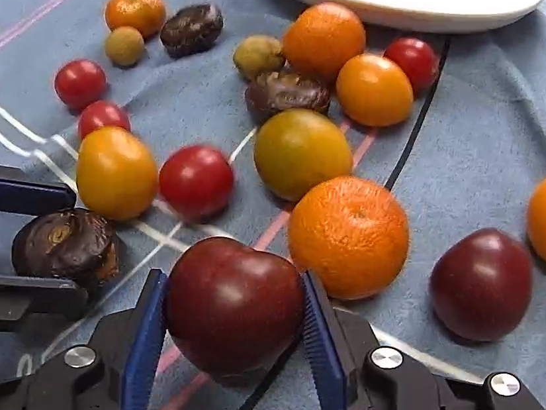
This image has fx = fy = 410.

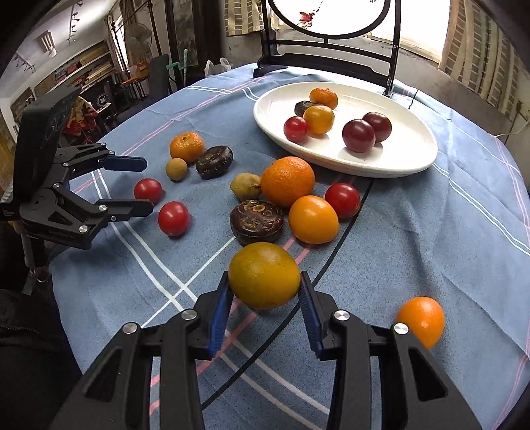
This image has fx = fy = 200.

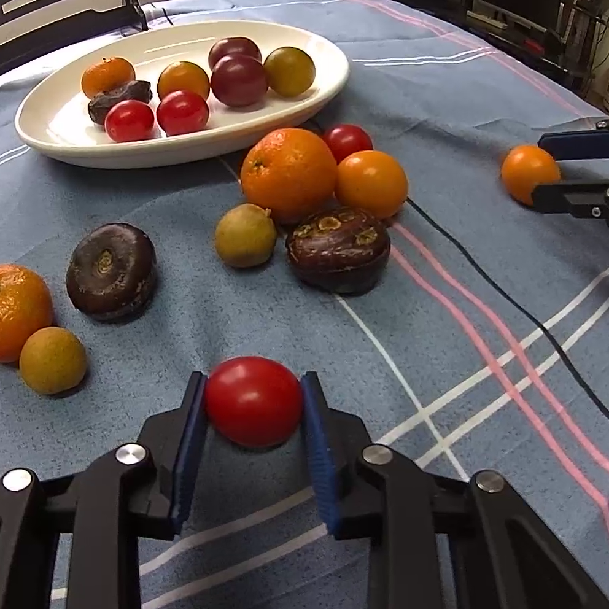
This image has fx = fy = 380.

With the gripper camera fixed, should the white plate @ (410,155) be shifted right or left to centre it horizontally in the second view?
Left.
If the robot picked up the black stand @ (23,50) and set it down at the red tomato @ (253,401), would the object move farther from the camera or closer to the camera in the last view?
Closer.
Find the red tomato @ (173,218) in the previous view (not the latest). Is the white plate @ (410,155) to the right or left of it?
Right.
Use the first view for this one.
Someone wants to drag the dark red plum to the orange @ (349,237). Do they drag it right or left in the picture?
Right.
